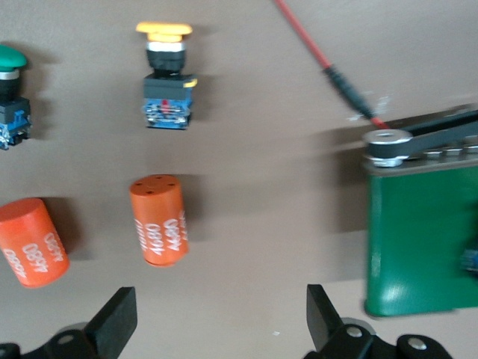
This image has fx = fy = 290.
From the end effector fingertips to the green button near (x=10, y=96) it is 23 centimeters.
